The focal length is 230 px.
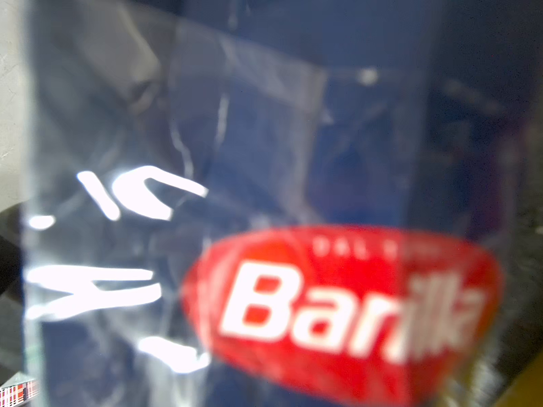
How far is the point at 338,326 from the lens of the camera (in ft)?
0.25

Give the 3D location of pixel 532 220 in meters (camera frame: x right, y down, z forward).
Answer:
(0.097, 0.006, 0.087)

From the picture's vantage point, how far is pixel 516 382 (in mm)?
92

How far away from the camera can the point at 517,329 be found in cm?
9.1

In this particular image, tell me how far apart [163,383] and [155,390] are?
0.062ft

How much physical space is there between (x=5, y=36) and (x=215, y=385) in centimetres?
50.8

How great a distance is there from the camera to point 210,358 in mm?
88

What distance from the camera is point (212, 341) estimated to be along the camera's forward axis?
0.09m

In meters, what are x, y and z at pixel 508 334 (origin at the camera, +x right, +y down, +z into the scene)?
(0.094, 0.048, 0.093)

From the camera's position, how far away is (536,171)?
3.42 inches

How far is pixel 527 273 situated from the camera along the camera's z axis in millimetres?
89

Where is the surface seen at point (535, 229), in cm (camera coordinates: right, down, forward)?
(9.7, 0.9, 8.7)

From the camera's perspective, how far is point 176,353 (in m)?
0.13

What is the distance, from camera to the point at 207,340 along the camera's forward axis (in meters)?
0.08
